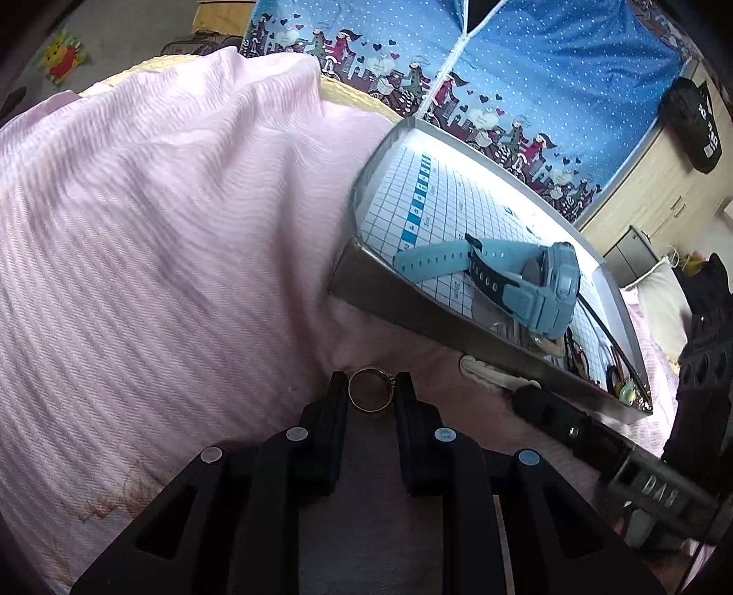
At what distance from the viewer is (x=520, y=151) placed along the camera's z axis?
738 millimetres

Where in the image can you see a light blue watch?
[527,275]

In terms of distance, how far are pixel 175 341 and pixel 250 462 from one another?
43 mm

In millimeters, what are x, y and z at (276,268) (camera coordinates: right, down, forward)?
(-36, -16, 107)

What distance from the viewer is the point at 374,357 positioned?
120mm

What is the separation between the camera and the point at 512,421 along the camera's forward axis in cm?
12.8

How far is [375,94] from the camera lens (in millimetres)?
734

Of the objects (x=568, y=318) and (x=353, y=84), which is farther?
(x=353, y=84)

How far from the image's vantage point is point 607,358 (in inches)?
8.53

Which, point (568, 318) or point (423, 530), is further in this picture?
point (568, 318)

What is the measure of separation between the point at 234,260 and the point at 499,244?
5.57 inches

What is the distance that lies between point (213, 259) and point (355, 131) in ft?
0.622

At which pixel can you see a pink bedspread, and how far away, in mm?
[161, 229], 86 mm

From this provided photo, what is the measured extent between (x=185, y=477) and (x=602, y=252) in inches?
58.67

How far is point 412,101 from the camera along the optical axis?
72.2 centimetres

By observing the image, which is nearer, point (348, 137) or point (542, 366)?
point (542, 366)

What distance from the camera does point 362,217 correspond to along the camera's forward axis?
0.158 m

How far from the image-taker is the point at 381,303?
0.124m

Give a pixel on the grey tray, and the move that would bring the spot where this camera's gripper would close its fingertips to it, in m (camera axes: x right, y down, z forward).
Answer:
[412,316], offset (0.020, -0.031, -0.006)

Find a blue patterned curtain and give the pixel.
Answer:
[550,69]

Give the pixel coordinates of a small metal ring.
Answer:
(370,389)

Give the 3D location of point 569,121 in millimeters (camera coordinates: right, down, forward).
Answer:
(668, -622, 593)
